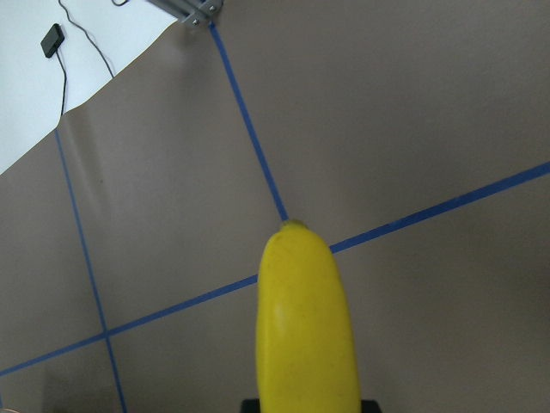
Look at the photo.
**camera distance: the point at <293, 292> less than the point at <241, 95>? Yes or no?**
Yes

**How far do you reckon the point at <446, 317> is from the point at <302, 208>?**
8.3 inches

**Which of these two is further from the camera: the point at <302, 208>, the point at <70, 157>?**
The point at <70, 157>

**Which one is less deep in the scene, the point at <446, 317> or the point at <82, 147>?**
The point at <446, 317>

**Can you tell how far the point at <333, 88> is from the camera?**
19.1 inches

